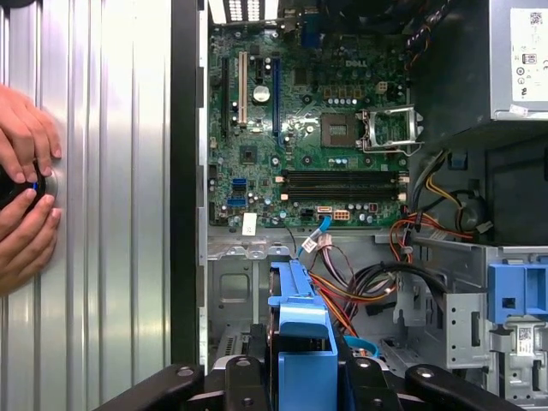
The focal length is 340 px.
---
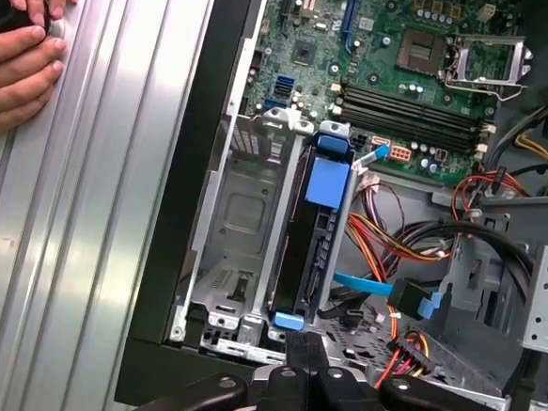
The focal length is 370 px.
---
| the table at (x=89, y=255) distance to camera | 36.9 cm |
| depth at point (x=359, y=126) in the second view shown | 35.6 cm |
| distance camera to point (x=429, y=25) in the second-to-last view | 37.6 cm |
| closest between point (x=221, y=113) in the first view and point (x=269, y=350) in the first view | Point (x=269, y=350) in the first view |
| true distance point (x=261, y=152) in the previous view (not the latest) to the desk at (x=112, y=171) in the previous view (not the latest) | 18.8 cm |
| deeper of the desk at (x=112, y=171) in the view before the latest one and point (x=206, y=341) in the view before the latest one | The desk at (x=112, y=171) in the view before the latest one |
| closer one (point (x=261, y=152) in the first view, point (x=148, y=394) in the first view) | Point (x=148, y=394) in the first view |
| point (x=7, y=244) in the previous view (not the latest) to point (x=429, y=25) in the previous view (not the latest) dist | 52.7 cm |
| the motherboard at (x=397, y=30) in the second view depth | 36.0 cm |
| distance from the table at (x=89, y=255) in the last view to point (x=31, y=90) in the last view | 16.4 cm |
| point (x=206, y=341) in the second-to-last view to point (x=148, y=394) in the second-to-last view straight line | 17.8 cm |
